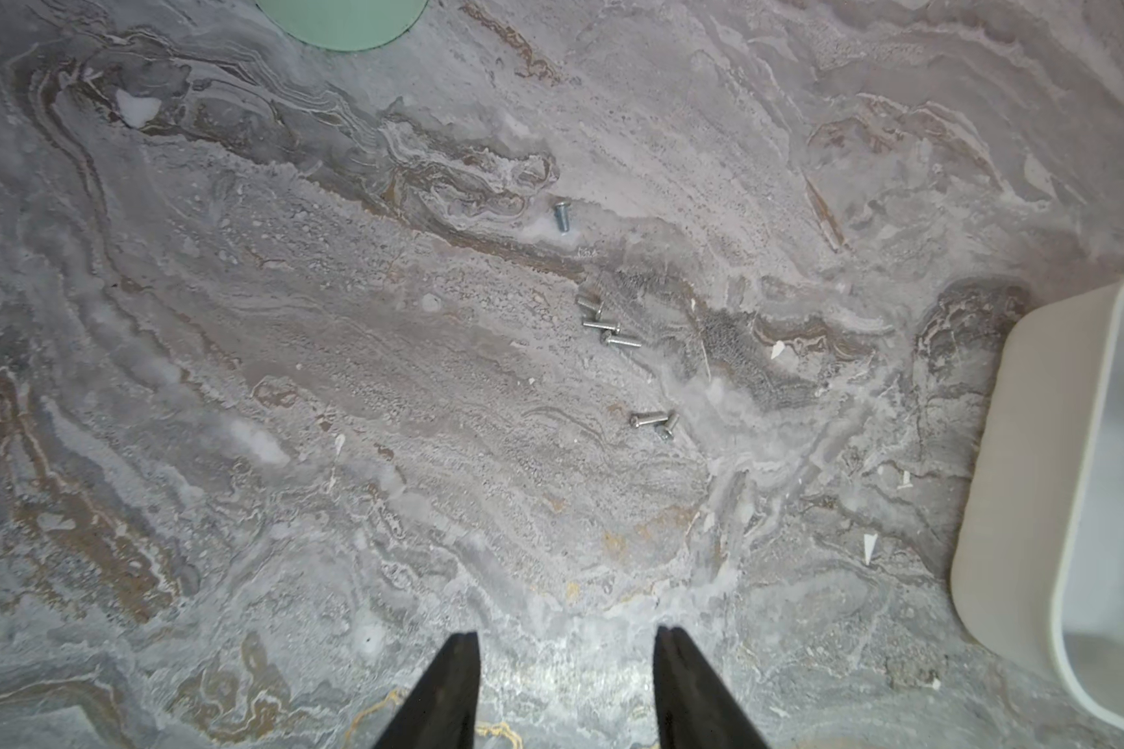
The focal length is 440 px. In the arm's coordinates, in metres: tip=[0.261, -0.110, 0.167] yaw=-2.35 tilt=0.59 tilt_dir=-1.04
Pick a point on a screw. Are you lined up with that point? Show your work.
Screw: pixel (639, 418)
Where the gripper would land: (520, 523)
Gap right in the picture ≈ 0.068 m
Gap up in the picture ≈ 0.055 m
Picture right, in the arm's axes = (cos(yaw), sin(yaw)) = (cos(-2.35), sin(-2.35)) = (-0.703, -0.711)
Picture up, in the arm's axes = (-sin(yaw), cos(yaw)) = (0.711, -0.703)
Move = gap right × picture right + gap up × picture up = 0.068 × (-0.703, -0.711) + 0.055 × (0.711, -0.703) = (-0.009, -0.087) m
New position = tip + move = (0.261, -0.110) + (-0.009, -0.087) = (0.252, -0.197) m
Distance to move = √((-0.009)² + (-0.087)²) = 0.087 m
Lined up (within 0.02 m)? 0.087 ≥ 0.02, so no
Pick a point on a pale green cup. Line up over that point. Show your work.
Pale green cup: pixel (337, 24)
Where the gripper would land: (520, 523)
Gap right in the picture ≈ -0.101 m
Gap up in the picture ≈ 0.252 m
Picture right, in the arm's axes = (cos(yaw), sin(yaw)) = (cos(-2.35), sin(-2.35)) = (-0.703, -0.711)
Picture up, in the arm's axes = (-sin(yaw), cos(yaw)) = (0.711, -0.703)
Move = gap right × picture right + gap up × picture up = -0.101 × (-0.703, -0.711) + 0.252 × (0.711, -0.703) = (0.250, -0.105) m
New position = tip + move = (0.261, -0.110) + (0.250, -0.105) = (0.511, -0.215) m
Distance to move = √(0.250² + (-0.105)²) = 0.271 m
Lined up to begin with (within 0.02 m)? 0.271 ≥ 0.02, so no
